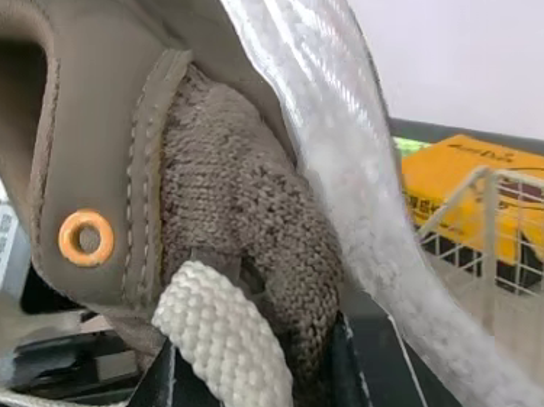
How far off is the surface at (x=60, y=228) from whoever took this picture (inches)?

approximately 3.3 inches

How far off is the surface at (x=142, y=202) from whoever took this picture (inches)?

approximately 3.3 inches

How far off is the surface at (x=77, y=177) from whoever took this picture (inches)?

approximately 3.3 inches

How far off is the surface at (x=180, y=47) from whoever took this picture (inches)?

approximately 3.8 inches

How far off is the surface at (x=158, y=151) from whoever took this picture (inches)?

approximately 3.4 inches

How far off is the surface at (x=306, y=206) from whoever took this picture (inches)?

approximately 3.1 inches

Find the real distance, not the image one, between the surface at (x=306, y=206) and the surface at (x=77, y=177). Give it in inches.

approximately 1.4 inches

